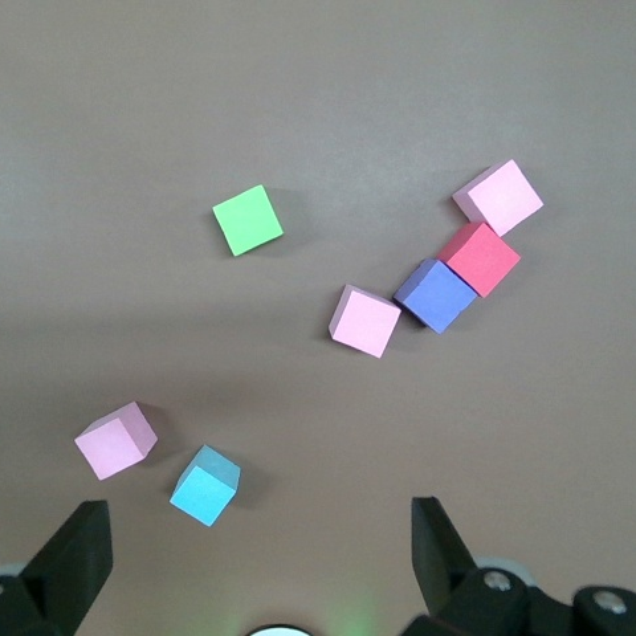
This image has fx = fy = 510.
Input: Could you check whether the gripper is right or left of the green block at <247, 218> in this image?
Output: right
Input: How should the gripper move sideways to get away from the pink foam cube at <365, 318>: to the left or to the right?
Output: left
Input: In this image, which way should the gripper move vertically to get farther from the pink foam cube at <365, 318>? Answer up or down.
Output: down
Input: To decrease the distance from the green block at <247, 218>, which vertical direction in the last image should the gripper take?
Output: up
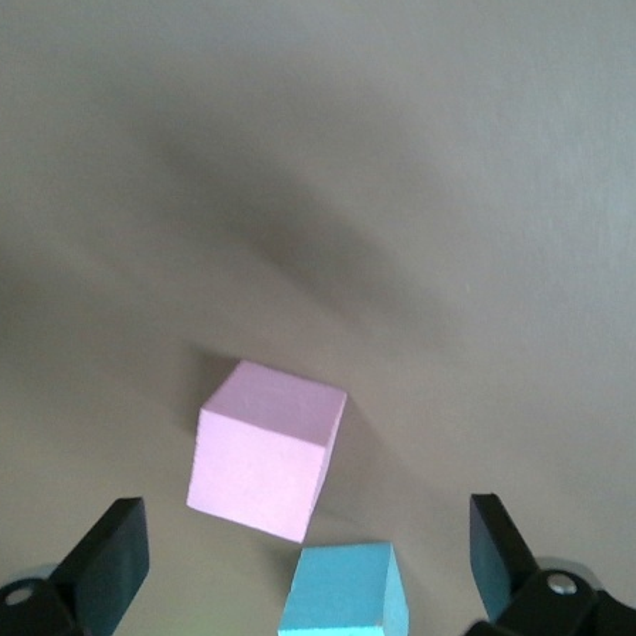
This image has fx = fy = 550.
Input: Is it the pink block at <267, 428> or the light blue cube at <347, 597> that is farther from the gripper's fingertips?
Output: light blue cube
